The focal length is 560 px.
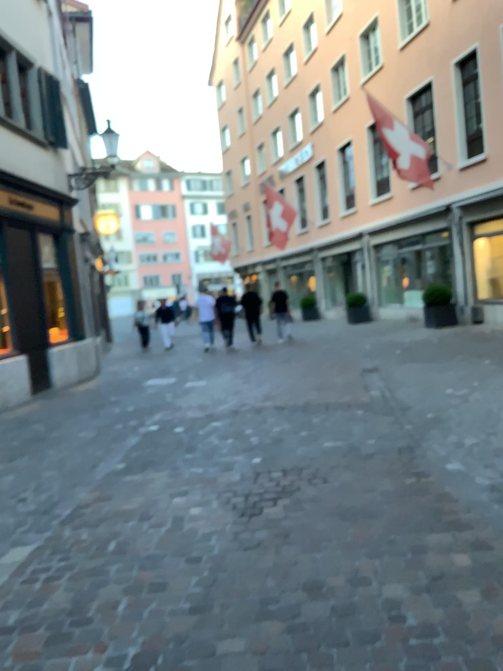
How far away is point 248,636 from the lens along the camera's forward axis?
2129 millimetres

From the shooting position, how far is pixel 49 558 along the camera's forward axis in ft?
9.97

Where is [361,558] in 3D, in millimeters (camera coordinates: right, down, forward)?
(524, 1085, 2662)

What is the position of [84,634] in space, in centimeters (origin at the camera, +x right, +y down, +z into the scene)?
(-67, 123, 226)

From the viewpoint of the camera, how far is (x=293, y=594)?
94.0 inches

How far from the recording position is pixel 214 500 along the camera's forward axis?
361 centimetres

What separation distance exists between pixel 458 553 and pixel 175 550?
55.2 inches

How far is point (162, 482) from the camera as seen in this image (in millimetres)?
4090

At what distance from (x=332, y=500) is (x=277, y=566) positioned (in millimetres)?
877

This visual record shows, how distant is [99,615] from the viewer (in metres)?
2.38

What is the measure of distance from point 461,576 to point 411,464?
157 cm

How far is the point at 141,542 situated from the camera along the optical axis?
122 inches

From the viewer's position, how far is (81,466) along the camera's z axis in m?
4.73

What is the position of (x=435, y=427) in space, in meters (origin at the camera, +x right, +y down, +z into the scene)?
(1.54, 0.83, 4.71)

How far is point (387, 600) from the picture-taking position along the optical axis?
2.29 meters
